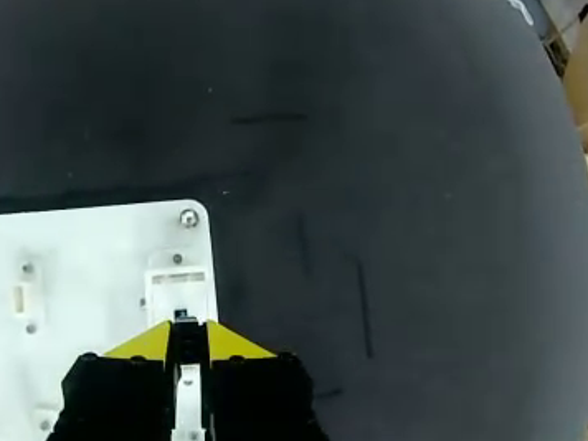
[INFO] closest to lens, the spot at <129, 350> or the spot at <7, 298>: spot at <129, 350>
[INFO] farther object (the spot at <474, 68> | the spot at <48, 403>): spot at <474, 68>
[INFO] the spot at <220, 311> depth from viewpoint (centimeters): 16.7
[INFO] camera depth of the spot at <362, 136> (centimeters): 21.0
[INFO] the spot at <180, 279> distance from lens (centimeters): 14.0
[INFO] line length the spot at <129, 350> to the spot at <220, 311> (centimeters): 8.6
